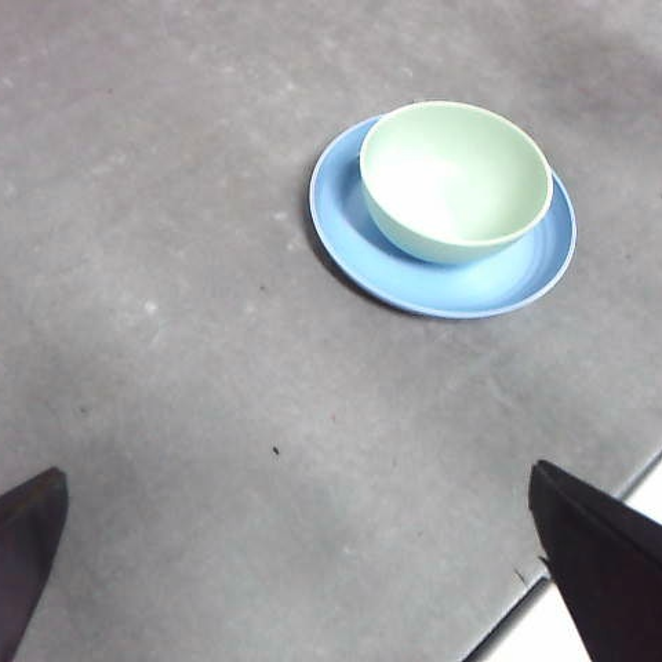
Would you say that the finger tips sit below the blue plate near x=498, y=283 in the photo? Yes.
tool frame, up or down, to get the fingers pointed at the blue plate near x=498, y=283 down
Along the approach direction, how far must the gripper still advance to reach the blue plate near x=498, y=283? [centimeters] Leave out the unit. 34.1
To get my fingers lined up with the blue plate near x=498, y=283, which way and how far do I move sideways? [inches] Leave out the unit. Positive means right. +5.7
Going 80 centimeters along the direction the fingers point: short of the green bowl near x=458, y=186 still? No.
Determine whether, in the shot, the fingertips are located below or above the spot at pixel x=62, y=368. Below.
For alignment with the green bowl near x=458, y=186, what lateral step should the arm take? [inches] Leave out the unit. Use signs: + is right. +5.0
